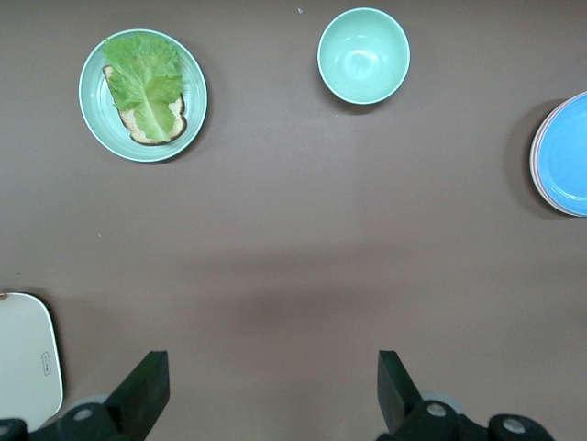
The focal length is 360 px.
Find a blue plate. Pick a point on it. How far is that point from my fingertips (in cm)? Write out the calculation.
Where the fingertips would meet: at (274, 358), depth: about 16.4 cm
Blue plate: at (561, 158), depth: about 56.8 cm
Forward = object depth - fingertip depth = 56.8 - 16.4 = 40.4 cm
Right of the fingertips: about 43.9 cm
Down from the fingertips: about -16.8 cm
Total distance = sqrt(forward^2 + right^2 + down^2) = sqrt(40.4^2 + 43.9^2 + (-16.8)^2) = 62.0 cm
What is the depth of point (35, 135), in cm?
57.6
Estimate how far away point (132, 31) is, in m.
0.533
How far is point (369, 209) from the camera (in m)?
0.591
